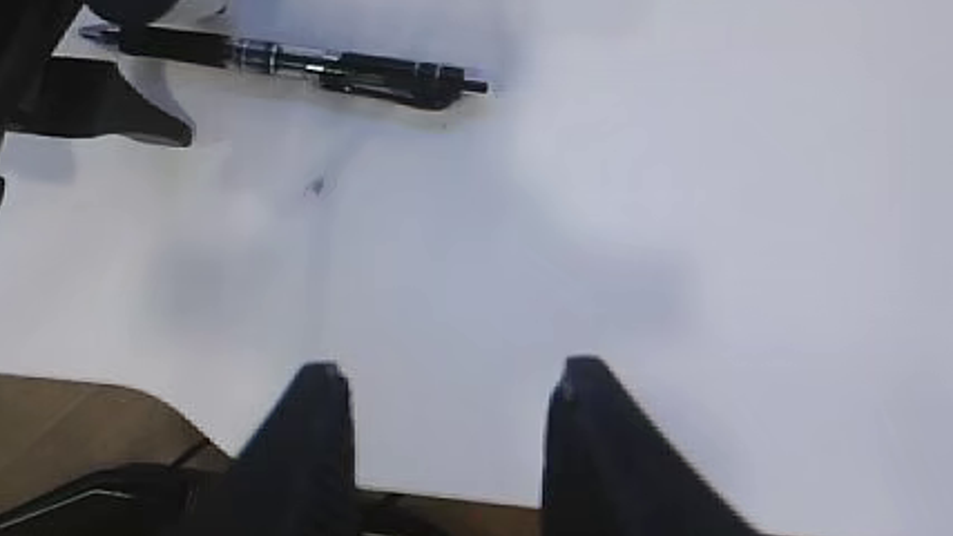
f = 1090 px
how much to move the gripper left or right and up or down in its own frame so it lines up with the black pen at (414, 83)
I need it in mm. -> 4 mm left, 56 mm down
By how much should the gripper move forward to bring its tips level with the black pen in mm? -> ~250 mm
